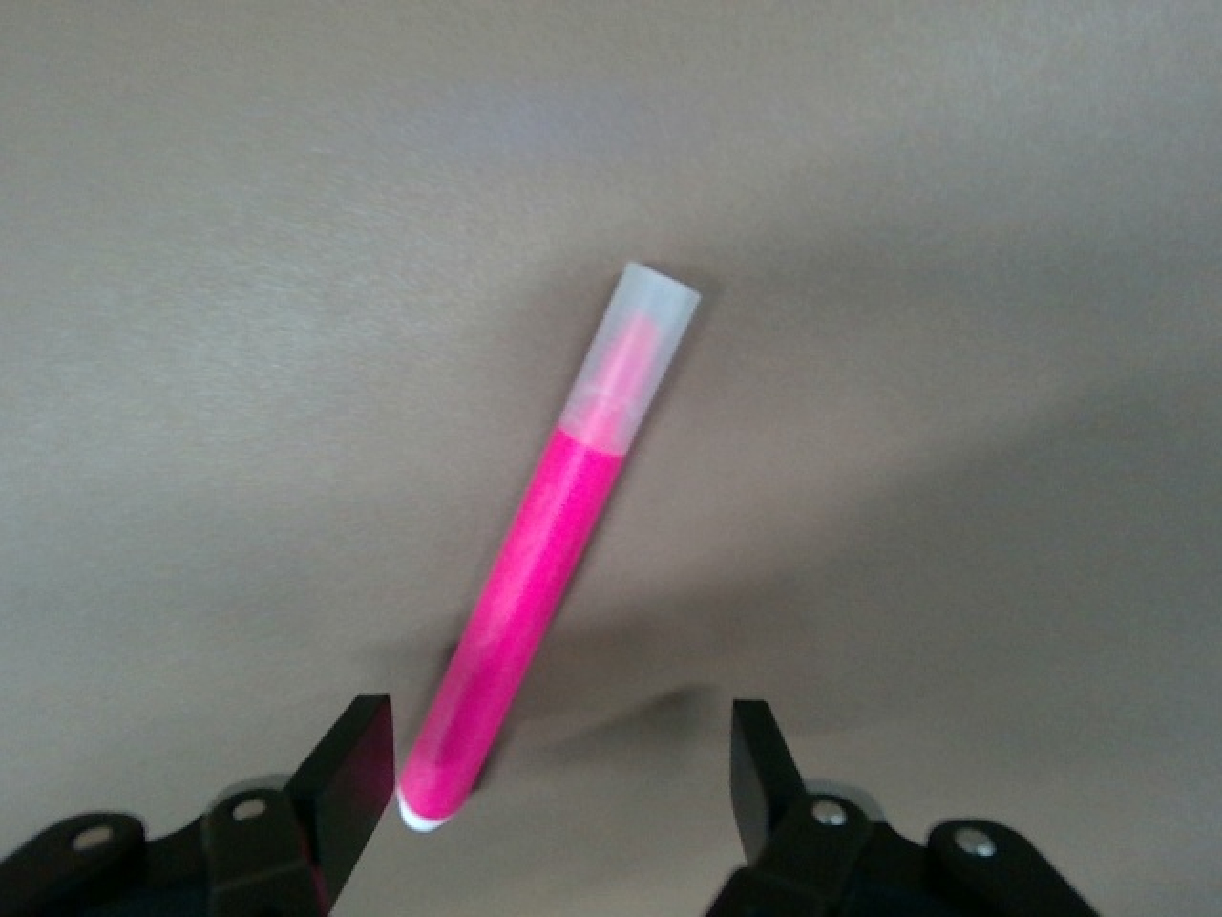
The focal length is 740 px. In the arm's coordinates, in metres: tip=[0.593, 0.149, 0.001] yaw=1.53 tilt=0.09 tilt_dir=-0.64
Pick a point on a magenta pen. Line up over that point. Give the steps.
Magenta pen: pixel (652, 306)
Where the gripper would land: (571, 710)
Offset right in the image ≈ 0.019 m
Offset up in the image ≈ 0.091 m
Image right, in the arm's axes = (cos(yaw), sin(yaw)) = (cos(1.53), sin(1.53)) = (0.041, 0.999)
Image up, in the arm's axes = (-sin(yaw), cos(yaw)) = (-0.999, 0.041)
Move = offset right × image right + offset up × image up = 0.019 × (0.041, 0.999) + 0.091 × (-0.999, 0.041) = (-0.090, 0.023) m
New position = tip + move = (0.593, 0.149) + (-0.090, 0.023) = (0.503, 0.172) m
Length of the move = √((-0.090)² + 0.023²) = 0.093 m
Lined up before moving (within 0.02 m)? 0.093 ≥ 0.02, so no
